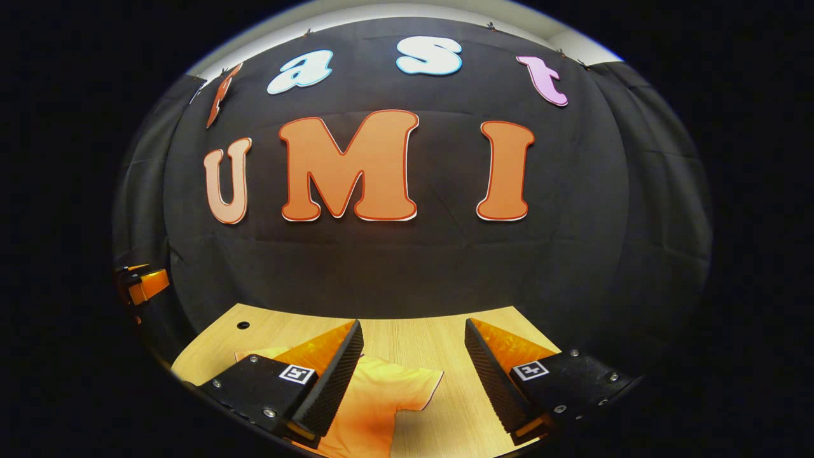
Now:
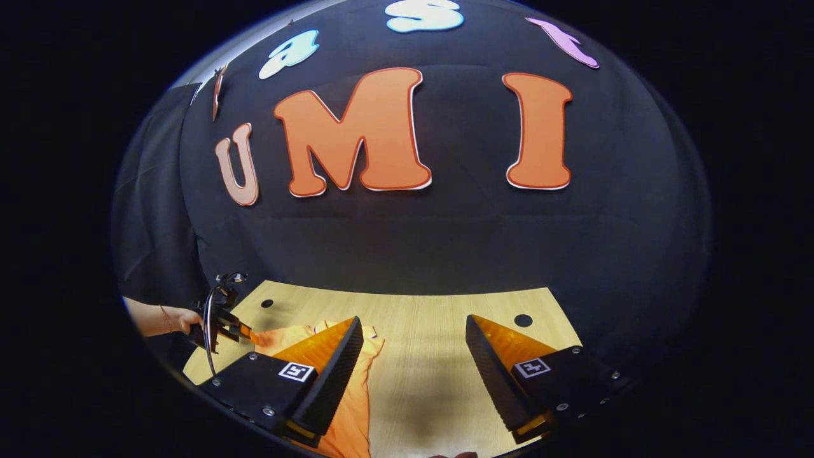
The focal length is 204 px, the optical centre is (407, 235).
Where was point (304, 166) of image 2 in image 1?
[302, 192]
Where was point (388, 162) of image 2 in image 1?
[381, 195]
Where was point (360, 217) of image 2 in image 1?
[348, 244]
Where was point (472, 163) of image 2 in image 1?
[449, 199]
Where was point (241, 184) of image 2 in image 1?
[228, 201]
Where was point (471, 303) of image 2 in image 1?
[446, 324]
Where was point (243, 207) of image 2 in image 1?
[224, 225]
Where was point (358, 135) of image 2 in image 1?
[358, 168]
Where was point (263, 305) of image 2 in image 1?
[239, 327]
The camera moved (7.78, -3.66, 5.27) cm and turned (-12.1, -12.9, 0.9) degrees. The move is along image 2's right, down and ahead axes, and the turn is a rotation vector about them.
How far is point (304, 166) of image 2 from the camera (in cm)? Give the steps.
Match in image 1: (302, 192)
Lens distortion: too large to triangulate
Depth ≈ 41.7 cm
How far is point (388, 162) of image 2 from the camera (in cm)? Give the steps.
Match in image 1: (381, 195)
Lens distortion: too large to triangulate
Depth ≈ 39.6 cm
